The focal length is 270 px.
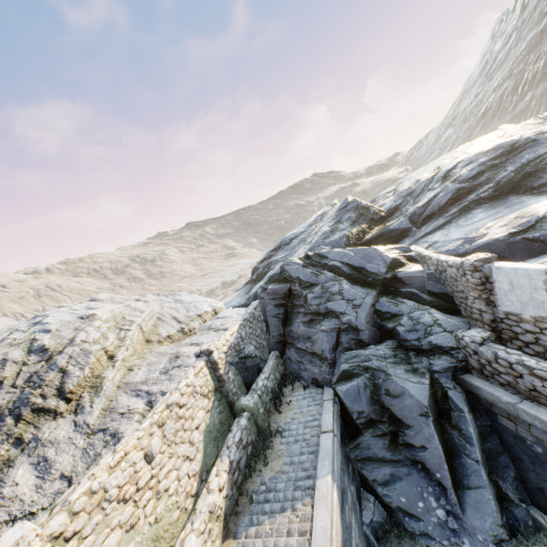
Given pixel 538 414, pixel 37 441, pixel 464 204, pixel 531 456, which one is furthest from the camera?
pixel 464 204

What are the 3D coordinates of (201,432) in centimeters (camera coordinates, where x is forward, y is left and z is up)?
(773, 204, -450)

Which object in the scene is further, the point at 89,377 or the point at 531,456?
the point at 89,377

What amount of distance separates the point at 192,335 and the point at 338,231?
33.4 ft

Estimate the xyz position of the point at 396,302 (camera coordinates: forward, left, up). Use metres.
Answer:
(10.05, -4.51, -1.08)

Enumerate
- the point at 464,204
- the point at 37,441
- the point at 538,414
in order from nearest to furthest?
the point at 538,414 < the point at 37,441 < the point at 464,204

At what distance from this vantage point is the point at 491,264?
24.5 ft

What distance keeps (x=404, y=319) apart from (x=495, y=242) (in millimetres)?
5109

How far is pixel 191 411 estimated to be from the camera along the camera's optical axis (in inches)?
301

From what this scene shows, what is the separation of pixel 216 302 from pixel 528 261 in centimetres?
1591

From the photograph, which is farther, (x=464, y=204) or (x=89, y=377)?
(x=464, y=204)

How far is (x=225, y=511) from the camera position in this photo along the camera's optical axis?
6.45 m

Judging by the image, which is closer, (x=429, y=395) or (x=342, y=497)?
(x=342, y=497)

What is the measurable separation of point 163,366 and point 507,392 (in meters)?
11.5

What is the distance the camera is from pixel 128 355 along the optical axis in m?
12.7

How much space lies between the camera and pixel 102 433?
8.34 m

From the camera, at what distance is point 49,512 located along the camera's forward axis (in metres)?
4.39

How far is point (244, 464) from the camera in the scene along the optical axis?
7.69m

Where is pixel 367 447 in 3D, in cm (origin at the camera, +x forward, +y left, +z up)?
(824, -285, -524)

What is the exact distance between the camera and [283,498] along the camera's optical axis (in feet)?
21.4

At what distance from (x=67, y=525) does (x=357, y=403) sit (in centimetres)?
717

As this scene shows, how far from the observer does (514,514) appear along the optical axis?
7000 millimetres

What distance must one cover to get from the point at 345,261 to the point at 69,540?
10.8 m
